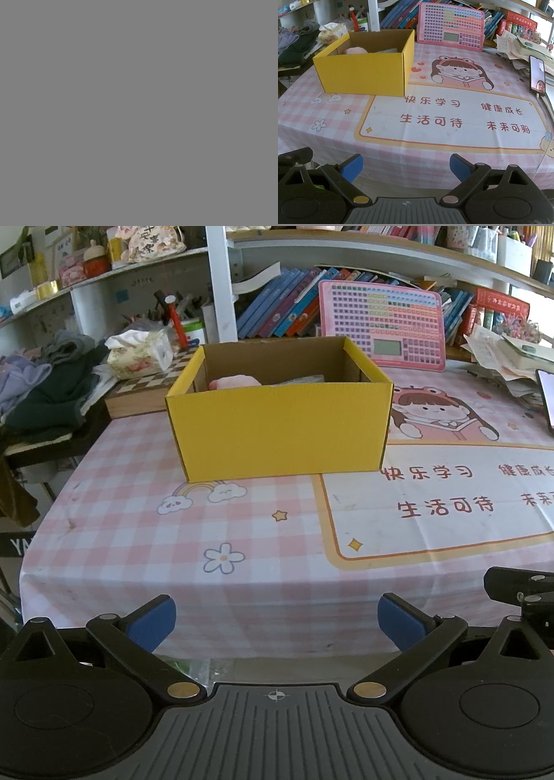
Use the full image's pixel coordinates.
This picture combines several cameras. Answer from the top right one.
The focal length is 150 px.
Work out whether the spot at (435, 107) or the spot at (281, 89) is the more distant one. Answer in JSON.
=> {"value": "spot at (281, 89)"}
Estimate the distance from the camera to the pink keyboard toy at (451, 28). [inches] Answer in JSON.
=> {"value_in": 24.4}
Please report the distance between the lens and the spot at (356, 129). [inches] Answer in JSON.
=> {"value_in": 11.8}
